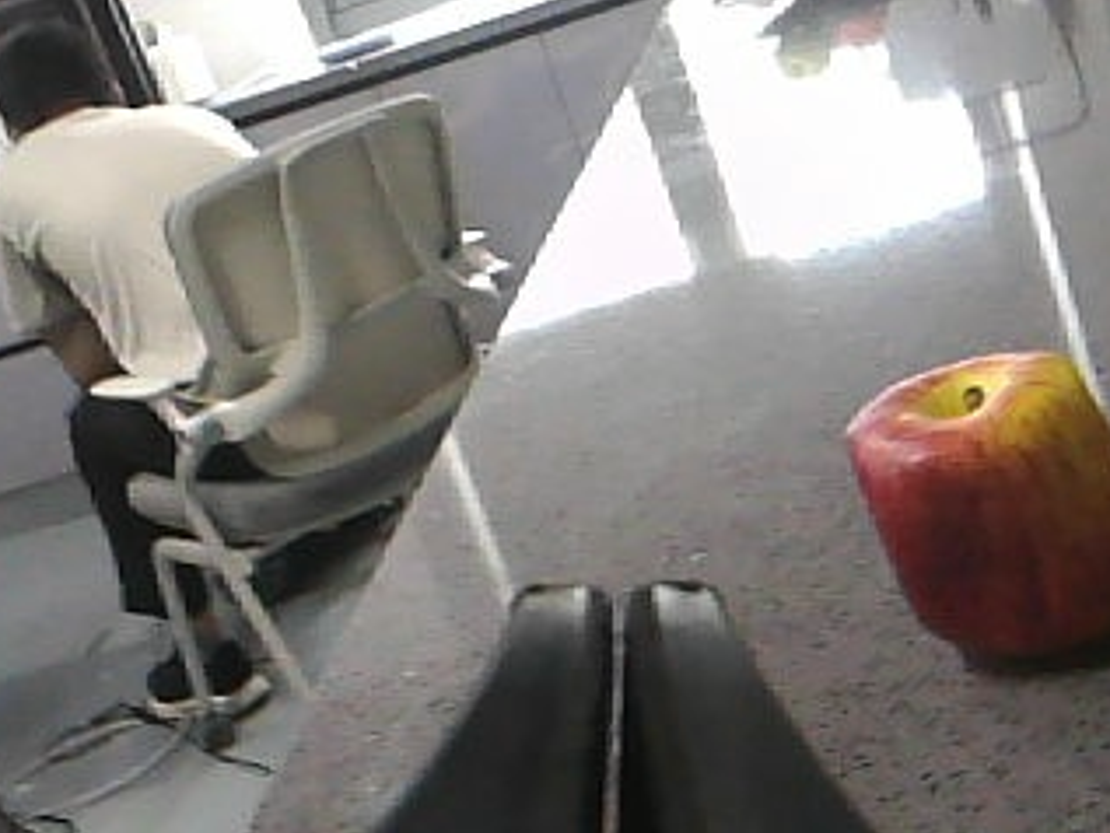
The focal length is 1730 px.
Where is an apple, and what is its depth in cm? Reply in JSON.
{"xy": [999, 488], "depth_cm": 39.4}
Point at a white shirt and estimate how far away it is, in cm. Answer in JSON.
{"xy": [82, 190], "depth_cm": 249.5}
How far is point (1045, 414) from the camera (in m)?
0.40
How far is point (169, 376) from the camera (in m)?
2.41
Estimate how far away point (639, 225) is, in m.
1.11
